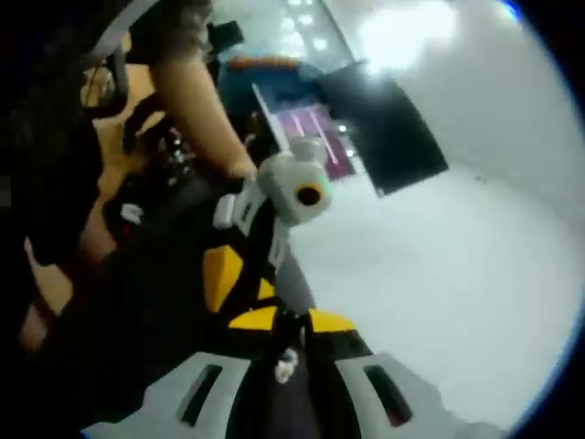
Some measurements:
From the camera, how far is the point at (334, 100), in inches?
~28.0 inches.
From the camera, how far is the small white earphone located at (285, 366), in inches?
~6.9 inches.
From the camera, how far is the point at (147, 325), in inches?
~2.5 inches.
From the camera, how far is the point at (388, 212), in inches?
~46.8 inches.
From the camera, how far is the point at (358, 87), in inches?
~27.3 inches.
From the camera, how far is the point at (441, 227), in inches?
~34.0 inches.
